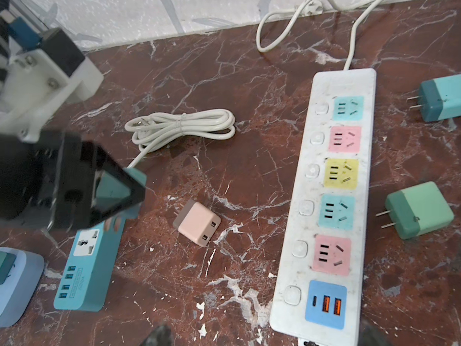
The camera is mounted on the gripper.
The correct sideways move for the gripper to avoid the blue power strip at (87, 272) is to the right.
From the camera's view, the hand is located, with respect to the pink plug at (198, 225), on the right.
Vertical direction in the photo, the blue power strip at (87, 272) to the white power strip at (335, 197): up.
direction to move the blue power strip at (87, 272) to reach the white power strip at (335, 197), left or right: right
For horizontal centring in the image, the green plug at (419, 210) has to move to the left.
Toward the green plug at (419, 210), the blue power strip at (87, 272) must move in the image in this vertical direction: up.
